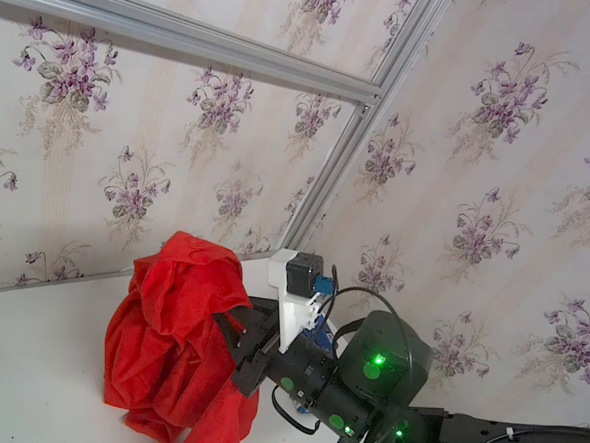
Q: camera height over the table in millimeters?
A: It's 499 mm up.
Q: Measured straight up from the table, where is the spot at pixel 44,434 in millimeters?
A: Its height is 0 mm.
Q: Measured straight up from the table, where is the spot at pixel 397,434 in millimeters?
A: It's 247 mm up.
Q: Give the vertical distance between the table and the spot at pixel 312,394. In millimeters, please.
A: It's 216 mm up.
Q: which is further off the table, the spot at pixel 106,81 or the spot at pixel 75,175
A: The spot at pixel 106,81 is higher.
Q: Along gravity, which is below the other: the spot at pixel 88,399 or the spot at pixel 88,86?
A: The spot at pixel 88,399 is lower.
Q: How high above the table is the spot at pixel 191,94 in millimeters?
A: Its height is 288 mm.
